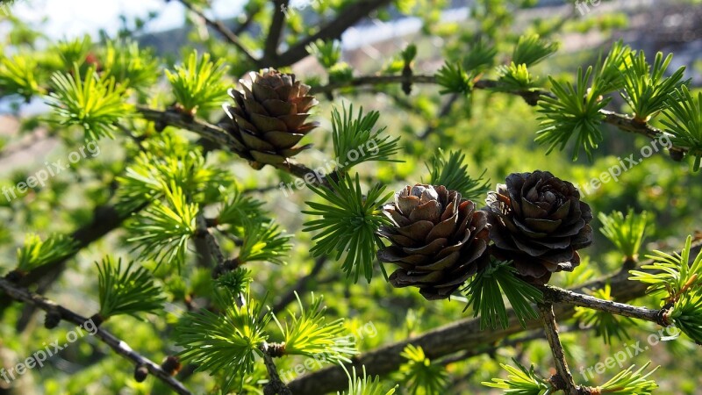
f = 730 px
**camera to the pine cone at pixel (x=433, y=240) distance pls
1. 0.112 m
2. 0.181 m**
2. 0.181 m

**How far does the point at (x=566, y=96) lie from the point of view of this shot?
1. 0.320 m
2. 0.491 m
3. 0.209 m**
3. 0.209 m

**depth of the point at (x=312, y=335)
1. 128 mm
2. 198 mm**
2. 198 mm

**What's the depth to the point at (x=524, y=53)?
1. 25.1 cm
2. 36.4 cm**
1. 25.1 cm

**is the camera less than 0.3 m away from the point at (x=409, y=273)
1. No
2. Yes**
2. Yes

